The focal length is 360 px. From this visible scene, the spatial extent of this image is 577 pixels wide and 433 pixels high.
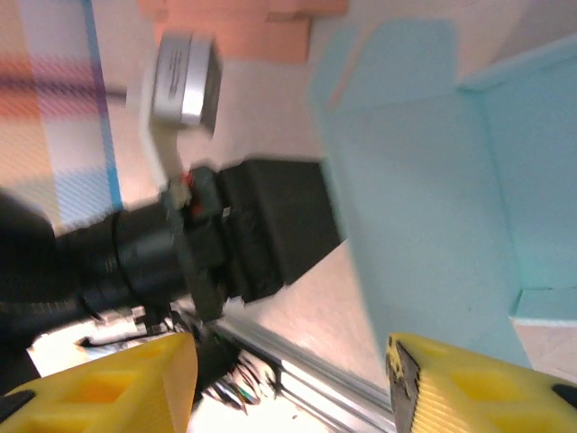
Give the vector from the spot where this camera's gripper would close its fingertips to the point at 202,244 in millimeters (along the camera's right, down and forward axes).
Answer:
(-34, -24, 50)

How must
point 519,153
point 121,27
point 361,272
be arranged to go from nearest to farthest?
point 519,153, point 361,272, point 121,27

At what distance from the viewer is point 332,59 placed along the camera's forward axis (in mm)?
294

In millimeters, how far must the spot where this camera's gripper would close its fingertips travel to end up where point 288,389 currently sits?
397

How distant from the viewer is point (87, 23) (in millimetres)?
557

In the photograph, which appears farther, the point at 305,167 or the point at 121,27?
the point at 121,27

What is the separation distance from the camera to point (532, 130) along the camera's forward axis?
221 mm

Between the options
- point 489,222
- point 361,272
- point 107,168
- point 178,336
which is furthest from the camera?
point 107,168

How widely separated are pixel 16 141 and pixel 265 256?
545mm

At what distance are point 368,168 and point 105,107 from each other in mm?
503

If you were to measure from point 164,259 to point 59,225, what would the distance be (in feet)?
1.761

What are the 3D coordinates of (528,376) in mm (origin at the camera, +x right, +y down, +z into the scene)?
(46, 30, 66)

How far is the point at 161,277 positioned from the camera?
6.50 inches

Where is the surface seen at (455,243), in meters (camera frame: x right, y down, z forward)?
(0.131, 0.019, 0.269)

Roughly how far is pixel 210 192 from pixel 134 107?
0.416 m

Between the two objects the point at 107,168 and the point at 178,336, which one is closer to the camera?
the point at 178,336

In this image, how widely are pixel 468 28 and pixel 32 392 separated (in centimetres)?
28.1

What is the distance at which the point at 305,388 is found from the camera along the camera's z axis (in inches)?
16.70

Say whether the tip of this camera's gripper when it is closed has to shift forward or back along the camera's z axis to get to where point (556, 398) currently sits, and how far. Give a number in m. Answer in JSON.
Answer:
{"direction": "back", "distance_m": 0.033}

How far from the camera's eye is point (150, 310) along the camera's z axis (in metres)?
0.175

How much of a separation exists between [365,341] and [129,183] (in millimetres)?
433

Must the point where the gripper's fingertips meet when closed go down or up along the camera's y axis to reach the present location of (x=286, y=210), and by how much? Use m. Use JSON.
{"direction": "up", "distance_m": 0.038}

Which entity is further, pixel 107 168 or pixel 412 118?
pixel 107 168

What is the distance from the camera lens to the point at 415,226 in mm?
286

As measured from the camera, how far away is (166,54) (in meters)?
0.159

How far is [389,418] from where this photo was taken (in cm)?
35.2

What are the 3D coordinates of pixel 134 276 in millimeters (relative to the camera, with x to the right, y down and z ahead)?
(-70, 27, 165)
